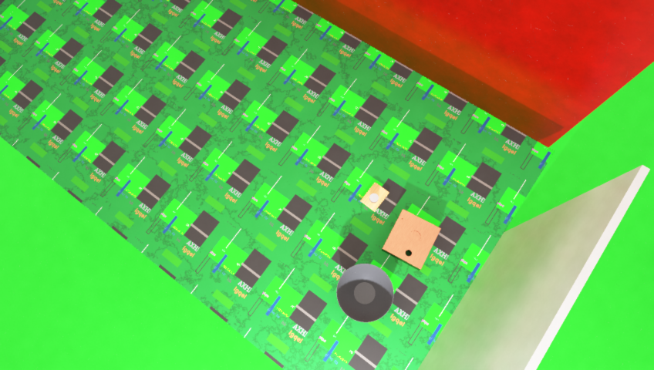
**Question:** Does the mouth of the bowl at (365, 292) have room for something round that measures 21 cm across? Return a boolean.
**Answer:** false

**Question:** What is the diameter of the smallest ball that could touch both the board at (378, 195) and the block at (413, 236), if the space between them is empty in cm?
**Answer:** about 6 cm

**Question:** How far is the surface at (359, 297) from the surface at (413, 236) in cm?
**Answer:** about 22 cm

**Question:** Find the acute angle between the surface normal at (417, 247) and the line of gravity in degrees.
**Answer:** about 0 deg

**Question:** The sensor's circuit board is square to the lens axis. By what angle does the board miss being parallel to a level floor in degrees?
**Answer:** about 16 deg

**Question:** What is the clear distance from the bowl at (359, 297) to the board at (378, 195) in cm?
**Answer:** about 16 cm

